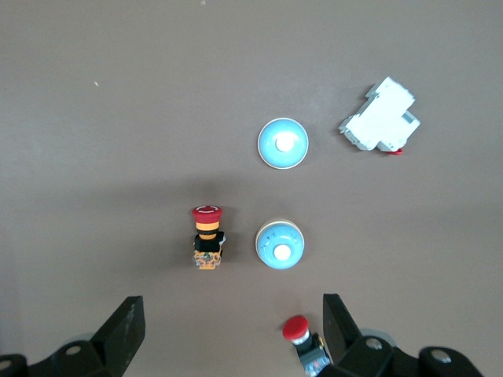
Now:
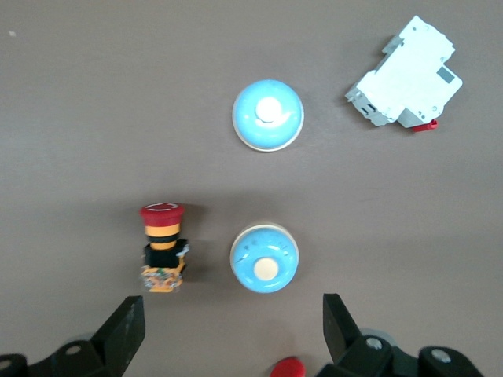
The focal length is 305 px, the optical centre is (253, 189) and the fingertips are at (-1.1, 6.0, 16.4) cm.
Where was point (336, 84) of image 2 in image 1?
[332, 119]
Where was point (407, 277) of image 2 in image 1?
[383, 258]
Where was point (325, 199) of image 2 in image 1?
[323, 202]
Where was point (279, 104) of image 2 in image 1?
[291, 138]
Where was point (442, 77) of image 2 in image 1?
[405, 119]
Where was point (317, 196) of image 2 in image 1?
[317, 200]
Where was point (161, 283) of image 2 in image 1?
[207, 262]
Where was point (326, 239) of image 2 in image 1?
[324, 231]
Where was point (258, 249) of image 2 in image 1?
[276, 239]
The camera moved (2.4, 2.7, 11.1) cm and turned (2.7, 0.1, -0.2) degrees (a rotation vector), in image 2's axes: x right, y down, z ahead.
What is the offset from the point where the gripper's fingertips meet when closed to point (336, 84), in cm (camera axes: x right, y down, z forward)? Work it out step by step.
Same point in image 1: (332, 119)
Lens distortion: small
Without the rotation = (332, 119) rotated by (-2.7, -0.1, 0.2) degrees = (331, 134)
Parallax in y = 134 − 84 = 50 px
Pixels from centre = 134 − 189 = -55 px
Depth = (focal length × move down − pixels from centre × move ahead) / parallax = (305 × 2.7 − (-55) × 11.1) / 50 = (823.5 − (-610.5)) / 50 = 1434 / 50 = 28.7 cm
Right of the camera ≈ 7.9 cm
Down from the camera ≈ -10.0 cm
From the fingertips = (right, down, depth) − fingertips = (7.9, -10.0, 28.7) − (-1.1, 6.0, 16.4) = (9.0, -16.0, 12.3) cm
Would closing now pinch that exact spot? no
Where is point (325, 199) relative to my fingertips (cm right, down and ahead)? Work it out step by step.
Same point in image 1: (323, 202)
Lens distortion: small
Without the rotation = (323, 202) rotated by (-2.7, -0.1, 0.2) degrees = (323, 217)
Parallax in y = 217 − 199 = 18 px
Pixels from centre = 217 − 189 = 28 px
Depth = (focal length × move down − pixels from centre × move ahead) / parallax = (305 × 2.7 − 28 × 11.1) / 18 = (823.5 − 310.8) / 18 = 512.7 / 18 = 28.5 cm
Right of the camera = (x − centre x) × depth / focal length = (325 − 253) × 28.5 / 305 = 6.7 cm
Down from the camera = (y − centre y) × depth / focal length = (199 − 189) × 28.5 / 305 = 0.9 cm
From the fingertips = (right, down, depth) − fingertips = (6.7, 0.9, 28.5) − (-1.1, 6.0, 16.4) = (7.8, -5.1, 12.1) cm
Would closing now pinch that exact spot? no
